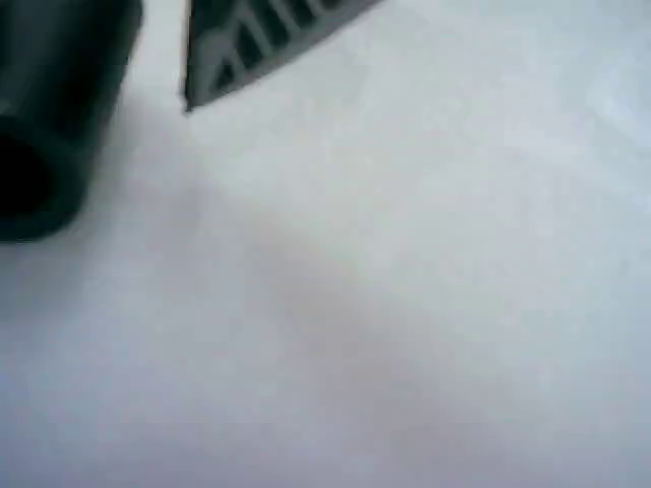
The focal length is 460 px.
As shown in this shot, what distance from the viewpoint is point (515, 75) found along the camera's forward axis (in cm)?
11.3

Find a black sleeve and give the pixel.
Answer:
[41, 121]
